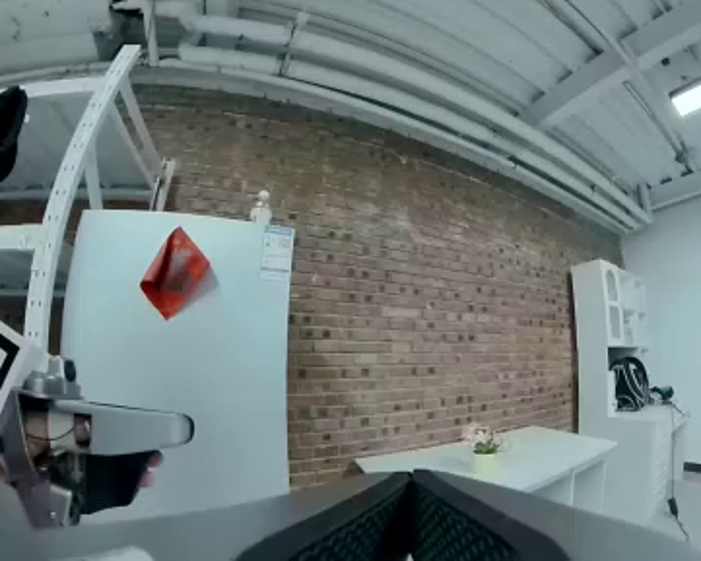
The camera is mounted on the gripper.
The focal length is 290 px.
Question: Does this frame include the desk?
Answer: Yes

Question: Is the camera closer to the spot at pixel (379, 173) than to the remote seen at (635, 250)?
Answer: I can't answer that: there isn't a remote in the photo.

